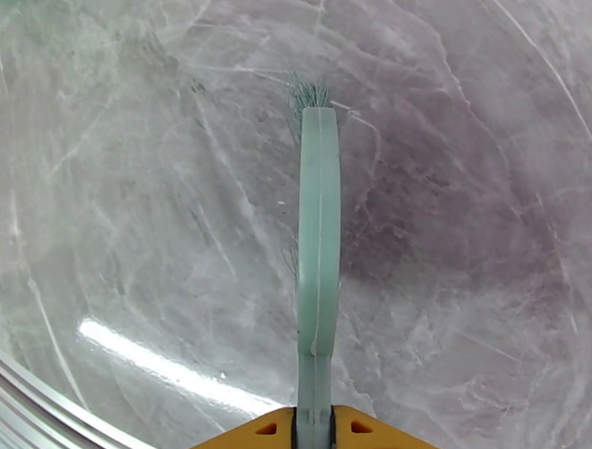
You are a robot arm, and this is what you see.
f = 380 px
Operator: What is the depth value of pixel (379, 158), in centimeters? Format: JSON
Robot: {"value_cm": 24.9}
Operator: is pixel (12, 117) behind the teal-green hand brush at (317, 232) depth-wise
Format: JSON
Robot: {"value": true}
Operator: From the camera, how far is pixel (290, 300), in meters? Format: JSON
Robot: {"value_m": 0.245}
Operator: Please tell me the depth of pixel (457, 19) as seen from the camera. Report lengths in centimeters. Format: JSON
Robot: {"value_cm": 25.5}
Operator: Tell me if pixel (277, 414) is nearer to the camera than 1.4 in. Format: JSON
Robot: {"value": false}
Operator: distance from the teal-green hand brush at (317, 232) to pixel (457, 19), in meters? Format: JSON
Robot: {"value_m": 0.281}
